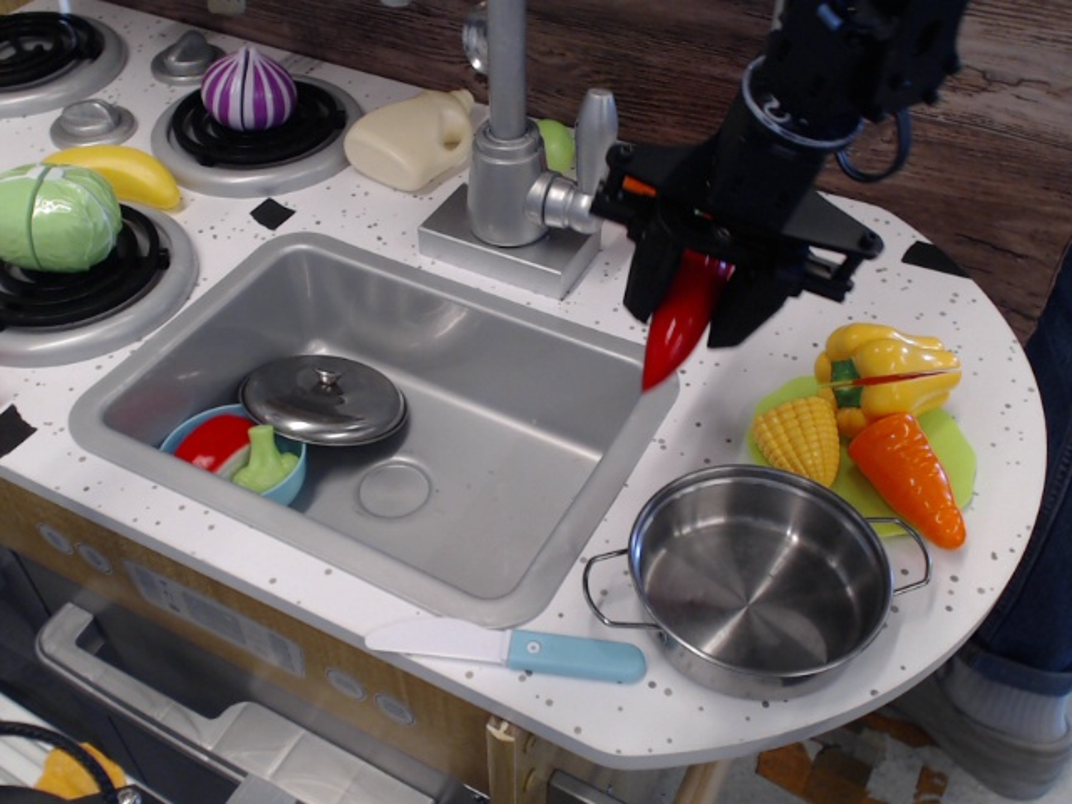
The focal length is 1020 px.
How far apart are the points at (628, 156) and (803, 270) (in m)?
0.075
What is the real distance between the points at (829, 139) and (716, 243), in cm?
6.8
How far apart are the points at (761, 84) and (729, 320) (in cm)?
10.1
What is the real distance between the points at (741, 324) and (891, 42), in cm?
13.1
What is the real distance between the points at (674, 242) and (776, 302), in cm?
4.6
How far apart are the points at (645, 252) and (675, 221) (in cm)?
1.6
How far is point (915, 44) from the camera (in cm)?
28.3
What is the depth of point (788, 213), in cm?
34.6
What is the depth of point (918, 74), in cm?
30.1
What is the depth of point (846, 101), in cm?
30.6
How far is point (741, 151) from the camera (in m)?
0.330
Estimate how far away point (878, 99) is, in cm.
29.9
